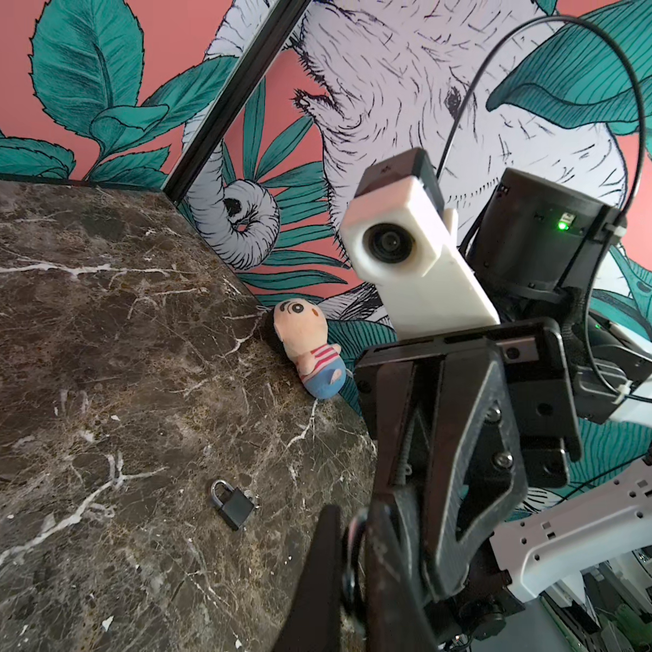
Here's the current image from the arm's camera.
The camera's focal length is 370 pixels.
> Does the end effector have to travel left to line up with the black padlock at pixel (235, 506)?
yes
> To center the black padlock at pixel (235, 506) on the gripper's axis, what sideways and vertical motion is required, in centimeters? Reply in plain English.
To line the gripper up with the black padlock at pixel (235, 506) in its own frame, it should move 12.0 cm to the left and 25.9 cm down.
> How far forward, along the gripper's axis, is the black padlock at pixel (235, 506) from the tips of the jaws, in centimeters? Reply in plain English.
The forward distance from the fingertips along the tool axis to the black padlock at pixel (235, 506) is 20.4 cm.
